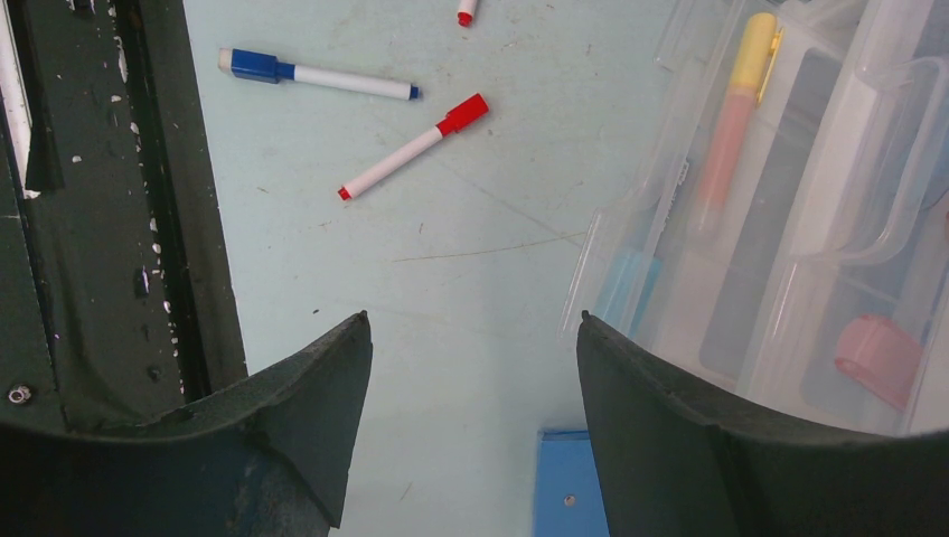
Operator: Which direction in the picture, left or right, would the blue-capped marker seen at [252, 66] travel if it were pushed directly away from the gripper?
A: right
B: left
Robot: B
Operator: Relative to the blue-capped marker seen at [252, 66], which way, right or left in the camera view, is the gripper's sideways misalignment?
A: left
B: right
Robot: B
